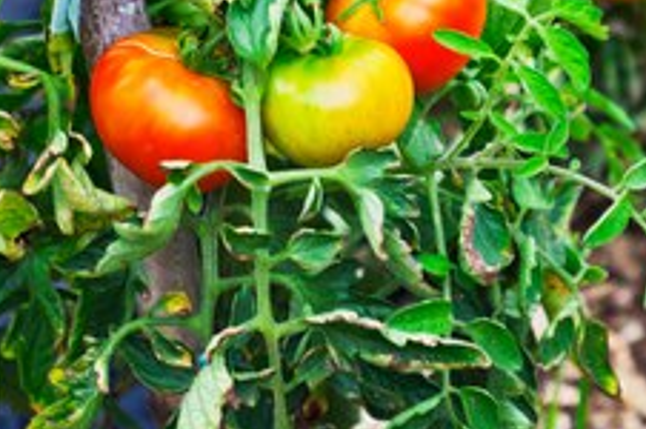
| the cluster of tomatoes at (301, 84) range from camera | 1.3 m |
